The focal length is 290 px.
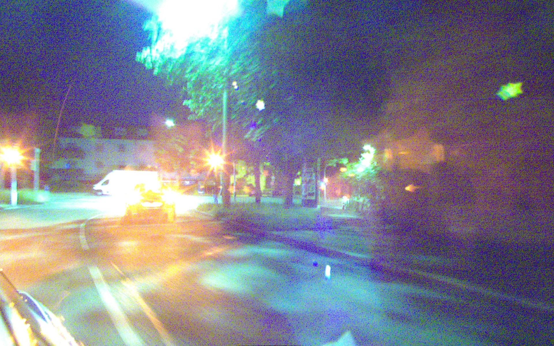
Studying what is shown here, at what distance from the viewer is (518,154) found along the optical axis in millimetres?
7197

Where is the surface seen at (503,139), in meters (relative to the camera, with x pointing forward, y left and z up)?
(6.81, -5.45, 0.74)

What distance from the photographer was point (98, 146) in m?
45.4

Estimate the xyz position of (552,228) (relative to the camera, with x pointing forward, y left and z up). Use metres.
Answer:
(6.38, -6.20, -1.21)

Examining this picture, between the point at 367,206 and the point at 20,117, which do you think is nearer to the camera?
the point at 367,206

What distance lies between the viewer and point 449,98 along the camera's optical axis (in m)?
6.42

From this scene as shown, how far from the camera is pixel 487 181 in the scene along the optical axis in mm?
7886

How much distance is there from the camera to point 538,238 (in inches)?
258

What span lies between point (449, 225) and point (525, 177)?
2340mm

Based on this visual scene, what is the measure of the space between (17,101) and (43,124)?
2.94 meters

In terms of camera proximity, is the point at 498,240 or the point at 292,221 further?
the point at 292,221

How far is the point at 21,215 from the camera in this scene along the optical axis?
14175mm

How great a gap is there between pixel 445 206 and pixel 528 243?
234 centimetres

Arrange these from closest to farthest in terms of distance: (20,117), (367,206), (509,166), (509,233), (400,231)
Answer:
(509,166) → (509,233) → (400,231) → (367,206) → (20,117)

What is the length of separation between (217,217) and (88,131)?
4564 centimetres

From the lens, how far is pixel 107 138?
46.6 m

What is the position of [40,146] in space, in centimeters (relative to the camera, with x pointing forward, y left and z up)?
(3112, 2507, 274)

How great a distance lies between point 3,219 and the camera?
12008 millimetres

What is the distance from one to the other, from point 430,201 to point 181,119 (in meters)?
32.2

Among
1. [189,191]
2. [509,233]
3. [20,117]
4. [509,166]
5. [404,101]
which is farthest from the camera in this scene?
[189,191]

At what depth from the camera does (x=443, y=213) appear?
8.80 meters

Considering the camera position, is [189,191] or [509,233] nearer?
[509,233]

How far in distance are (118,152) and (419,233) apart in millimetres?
47105
